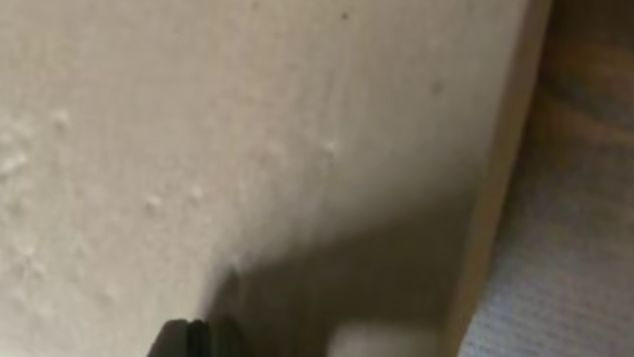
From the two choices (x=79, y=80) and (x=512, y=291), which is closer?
(x=79, y=80)

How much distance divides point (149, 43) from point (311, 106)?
3.3 cm

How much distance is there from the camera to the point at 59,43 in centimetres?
11.6

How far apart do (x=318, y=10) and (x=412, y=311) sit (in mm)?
49

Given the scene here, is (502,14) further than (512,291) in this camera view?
No

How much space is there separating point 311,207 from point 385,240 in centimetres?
1.2

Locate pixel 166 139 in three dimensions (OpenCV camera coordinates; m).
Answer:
(-0.027, -0.007, 0.109)

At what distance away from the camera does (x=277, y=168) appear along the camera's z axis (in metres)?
0.105

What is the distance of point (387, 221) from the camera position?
0.101 meters

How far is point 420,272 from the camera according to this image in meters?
0.100

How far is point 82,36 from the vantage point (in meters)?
0.115

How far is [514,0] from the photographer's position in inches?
3.95

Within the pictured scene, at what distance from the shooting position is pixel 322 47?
10.4cm

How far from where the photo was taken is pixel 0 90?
0.390ft

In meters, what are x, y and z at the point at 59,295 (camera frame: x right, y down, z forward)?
(-0.048, 0.022, 0.113)

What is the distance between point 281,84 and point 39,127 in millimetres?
49
